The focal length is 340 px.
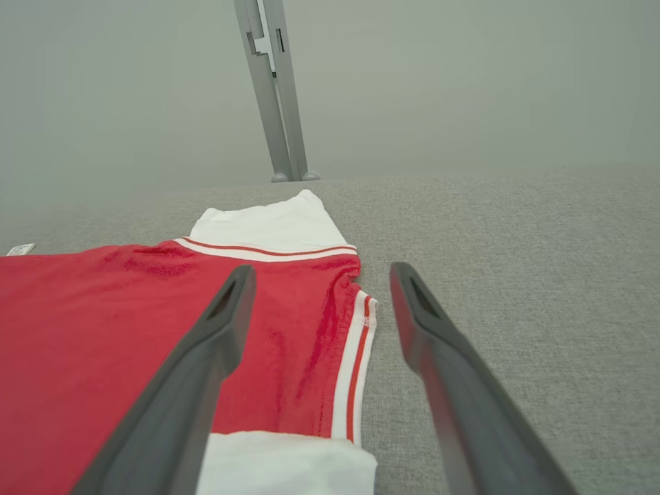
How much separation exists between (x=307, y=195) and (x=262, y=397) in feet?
0.734

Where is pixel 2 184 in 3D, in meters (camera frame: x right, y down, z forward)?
(-0.849, -0.164, 0.801)

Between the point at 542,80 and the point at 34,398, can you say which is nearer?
the point at 34,398

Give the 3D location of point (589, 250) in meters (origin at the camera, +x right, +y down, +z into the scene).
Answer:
(0.194, 0.002, 0.262)

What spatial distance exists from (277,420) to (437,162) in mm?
610

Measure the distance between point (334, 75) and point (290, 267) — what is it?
0.459 m

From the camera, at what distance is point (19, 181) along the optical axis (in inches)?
31.07

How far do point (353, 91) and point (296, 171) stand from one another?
0.653ft

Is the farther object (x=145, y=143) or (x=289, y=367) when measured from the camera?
(x=145, y=143)

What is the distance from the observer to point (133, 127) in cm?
68.7

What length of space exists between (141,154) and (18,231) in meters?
0.390

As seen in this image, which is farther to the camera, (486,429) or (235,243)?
(235,243)

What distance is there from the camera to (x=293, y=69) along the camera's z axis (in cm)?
59.4

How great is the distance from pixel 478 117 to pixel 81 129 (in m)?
0.810

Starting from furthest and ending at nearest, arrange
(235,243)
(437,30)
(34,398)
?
1. (437,30)
2. (235,243)
3. (34,398)

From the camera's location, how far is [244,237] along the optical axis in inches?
12.03

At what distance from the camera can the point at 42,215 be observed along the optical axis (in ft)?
1.363

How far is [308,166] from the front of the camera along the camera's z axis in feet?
2.323

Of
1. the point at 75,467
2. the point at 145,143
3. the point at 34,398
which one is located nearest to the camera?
the point at 75,467

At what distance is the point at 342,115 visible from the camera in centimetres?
63.6

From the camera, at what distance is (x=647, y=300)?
221 mm

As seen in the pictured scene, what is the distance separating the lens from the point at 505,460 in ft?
0.192

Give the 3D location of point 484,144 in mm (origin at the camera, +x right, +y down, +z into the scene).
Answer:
(286, -193, 645)
